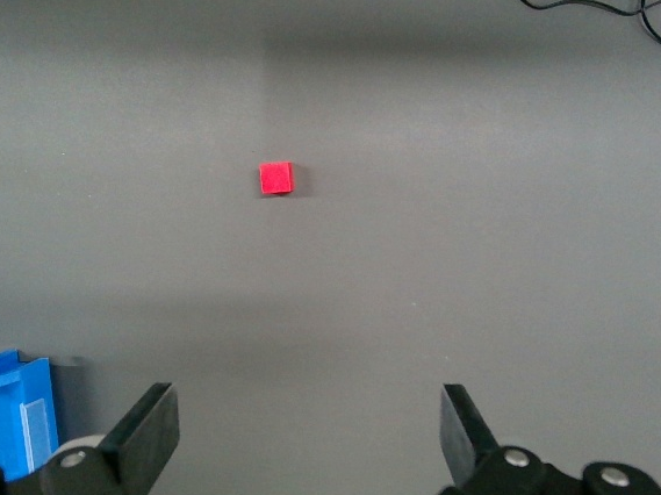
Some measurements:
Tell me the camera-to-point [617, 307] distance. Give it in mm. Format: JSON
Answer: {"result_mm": 602}
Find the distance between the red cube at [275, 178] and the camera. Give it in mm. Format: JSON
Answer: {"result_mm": 569}
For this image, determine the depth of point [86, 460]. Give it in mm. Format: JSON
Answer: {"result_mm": 107}
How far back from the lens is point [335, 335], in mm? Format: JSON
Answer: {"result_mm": 615}
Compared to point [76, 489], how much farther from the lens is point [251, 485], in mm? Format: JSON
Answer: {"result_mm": 551}
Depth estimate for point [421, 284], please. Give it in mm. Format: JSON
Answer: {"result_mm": 603}
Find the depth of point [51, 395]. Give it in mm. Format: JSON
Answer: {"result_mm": 613}
